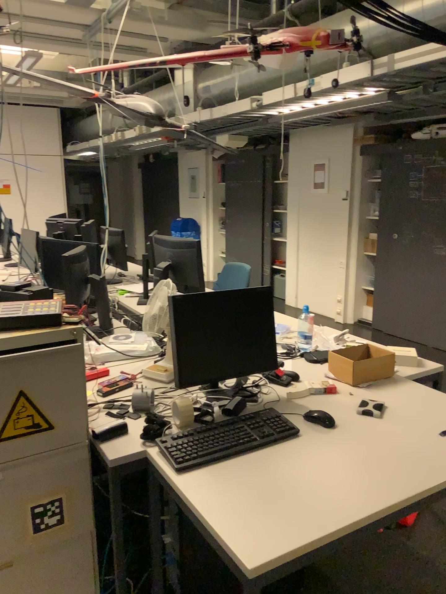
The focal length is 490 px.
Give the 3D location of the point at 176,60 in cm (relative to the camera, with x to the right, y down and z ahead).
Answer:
(-18, -90, 192)

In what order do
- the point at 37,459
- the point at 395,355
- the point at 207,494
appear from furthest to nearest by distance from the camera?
the point at 395,355 → the point at 37,459 → the point at 207,494

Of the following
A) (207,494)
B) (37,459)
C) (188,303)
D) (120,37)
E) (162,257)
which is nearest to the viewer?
(207,494)

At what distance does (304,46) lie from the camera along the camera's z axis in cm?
187

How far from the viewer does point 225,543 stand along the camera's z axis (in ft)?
3.77

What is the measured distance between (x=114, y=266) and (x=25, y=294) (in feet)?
7.98

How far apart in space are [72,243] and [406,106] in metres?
2.50

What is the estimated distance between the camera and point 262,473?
1.42 metres

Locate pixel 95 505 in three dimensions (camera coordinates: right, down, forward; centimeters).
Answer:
(-46, 78, 179)

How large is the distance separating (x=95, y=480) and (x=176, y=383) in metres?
0.44

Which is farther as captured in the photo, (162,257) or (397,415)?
(162,257)

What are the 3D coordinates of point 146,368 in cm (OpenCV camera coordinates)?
(-35, 36, 227)

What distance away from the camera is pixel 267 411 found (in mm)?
1814

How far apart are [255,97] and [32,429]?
3.12 m

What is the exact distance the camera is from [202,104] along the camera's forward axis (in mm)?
4281

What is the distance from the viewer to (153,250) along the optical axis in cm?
319

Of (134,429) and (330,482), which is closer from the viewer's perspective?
(330,482)

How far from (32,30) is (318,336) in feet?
10.7

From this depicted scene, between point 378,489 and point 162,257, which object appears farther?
point 162,257

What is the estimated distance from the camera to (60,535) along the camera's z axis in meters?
1.64

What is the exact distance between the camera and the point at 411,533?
2.22 metres

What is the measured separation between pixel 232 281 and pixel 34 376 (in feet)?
7.60

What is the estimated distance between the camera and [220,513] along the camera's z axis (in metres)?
1.25
